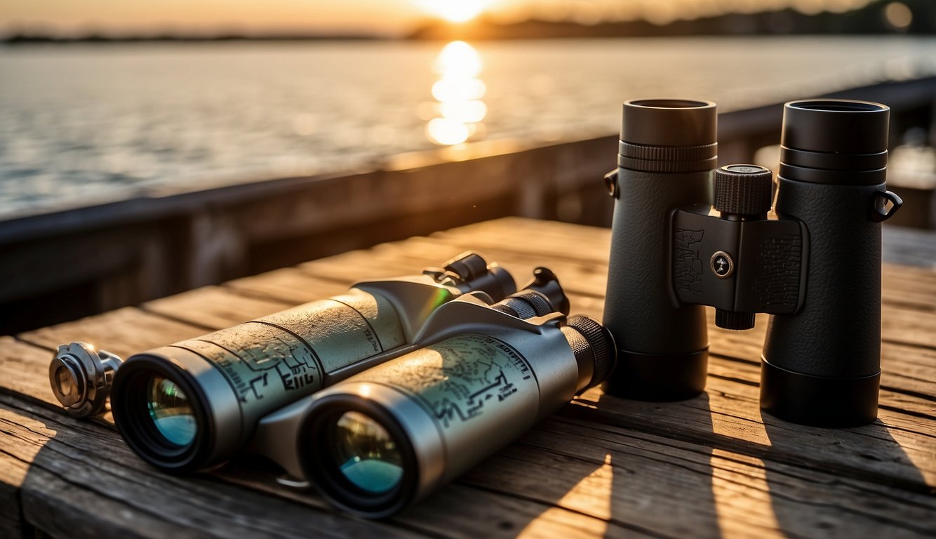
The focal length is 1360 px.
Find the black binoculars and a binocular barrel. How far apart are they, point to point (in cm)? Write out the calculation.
Black binoculars: at (753, 257), depth ≈ 57.2 cm
Binocular barrel: at (274, 362), depth ≈ 53.7 cm
Offset across the image ≈ 20.0 cm
Depth offset = 57.2 - 53.7 = 3.5 cm
Straight-line distance = √(offset across the image² + depth offset²) = √(20.0² + 3.5²) = 20.3 cm
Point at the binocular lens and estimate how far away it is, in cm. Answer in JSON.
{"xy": [366, 453], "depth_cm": 50.7}
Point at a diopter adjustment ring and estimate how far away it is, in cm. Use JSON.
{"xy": [666, 157], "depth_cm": 59.1}
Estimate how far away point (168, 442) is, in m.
0.552
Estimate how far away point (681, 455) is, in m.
0.571
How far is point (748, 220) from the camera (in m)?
0.571
